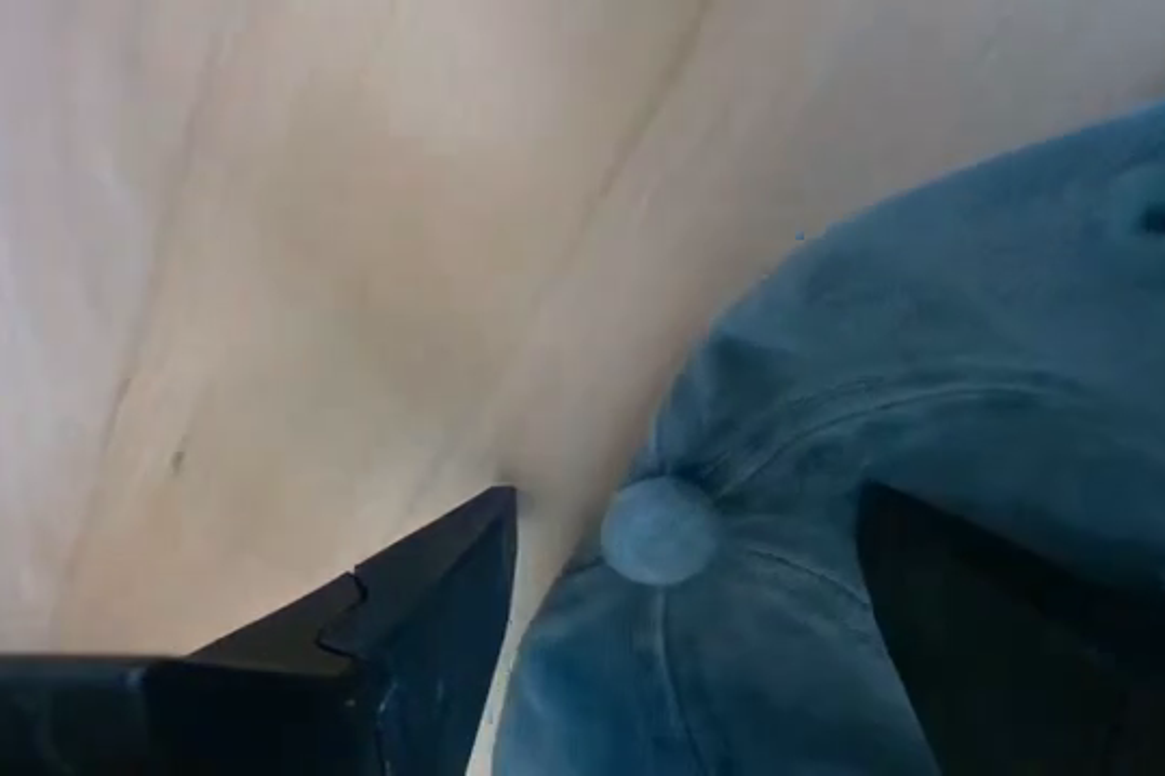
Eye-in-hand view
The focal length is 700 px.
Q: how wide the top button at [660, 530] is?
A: 16 millimetres
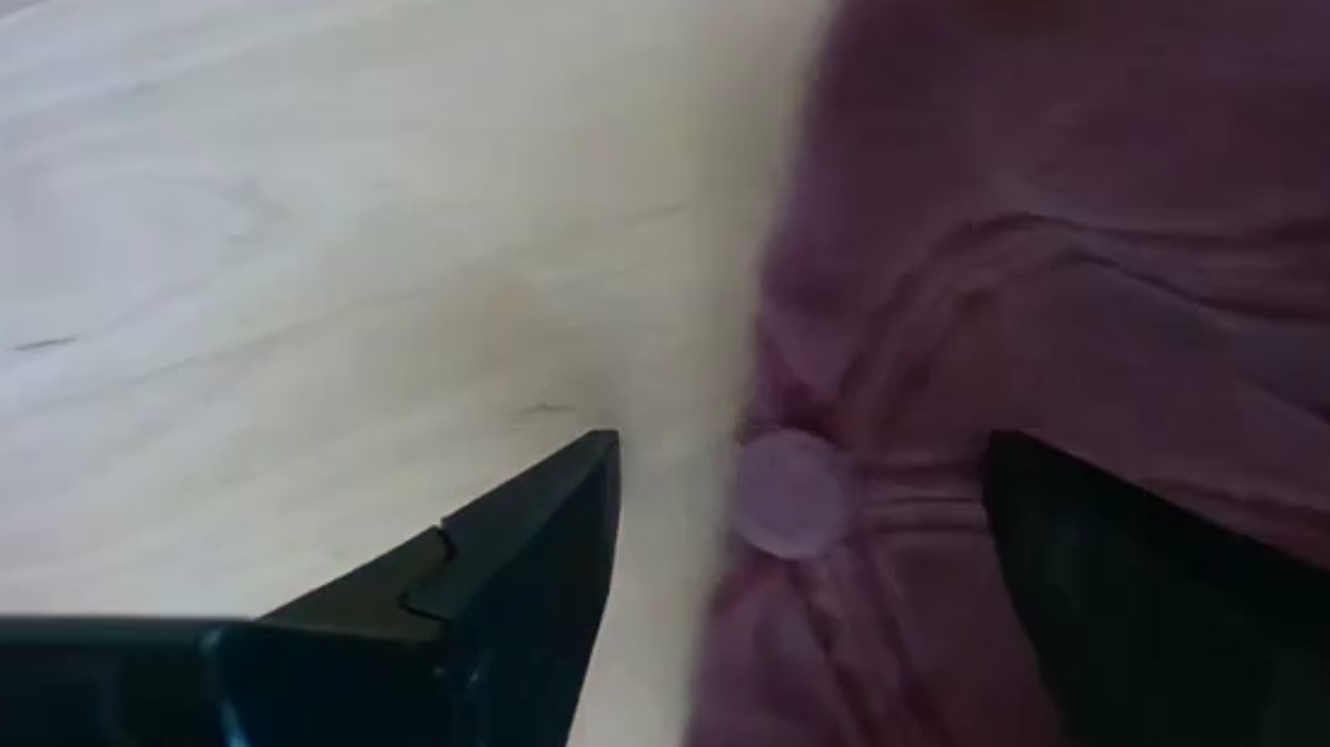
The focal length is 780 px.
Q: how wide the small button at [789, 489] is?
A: 15 millimetres
